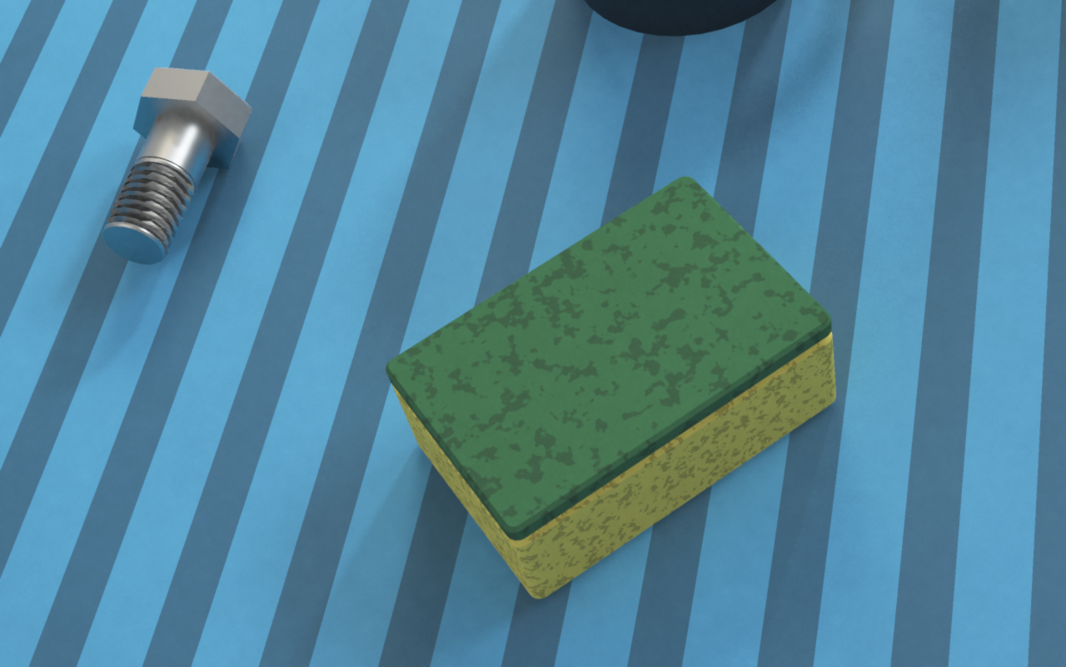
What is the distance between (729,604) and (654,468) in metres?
0.038

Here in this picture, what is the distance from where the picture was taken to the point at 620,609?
0.430 m

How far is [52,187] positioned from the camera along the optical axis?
54.7 centimetres

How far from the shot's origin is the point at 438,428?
0.425 m

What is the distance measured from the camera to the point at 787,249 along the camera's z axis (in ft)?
1.587

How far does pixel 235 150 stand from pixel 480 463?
162 millimetres

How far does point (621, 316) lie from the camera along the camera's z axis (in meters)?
0.434

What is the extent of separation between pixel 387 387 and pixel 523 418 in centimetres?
7.0

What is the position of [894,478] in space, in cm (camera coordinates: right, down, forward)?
(9.0, 3.6, 43.8)

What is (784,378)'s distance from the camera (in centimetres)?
42.8

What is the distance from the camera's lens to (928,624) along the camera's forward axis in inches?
16.30

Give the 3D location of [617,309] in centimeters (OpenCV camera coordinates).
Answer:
(2.1, -0.6, 43.6)

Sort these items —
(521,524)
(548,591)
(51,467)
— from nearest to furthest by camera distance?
(521,524), (548,591), (51,467)

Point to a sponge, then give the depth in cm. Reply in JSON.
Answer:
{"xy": [615, 383], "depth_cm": 42.3}

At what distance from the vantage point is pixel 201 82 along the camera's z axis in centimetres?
51.7

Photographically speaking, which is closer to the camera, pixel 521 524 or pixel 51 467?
pixel 521 524

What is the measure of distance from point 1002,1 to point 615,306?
6.83 inches

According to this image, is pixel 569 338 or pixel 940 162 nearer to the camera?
pixel 569 338
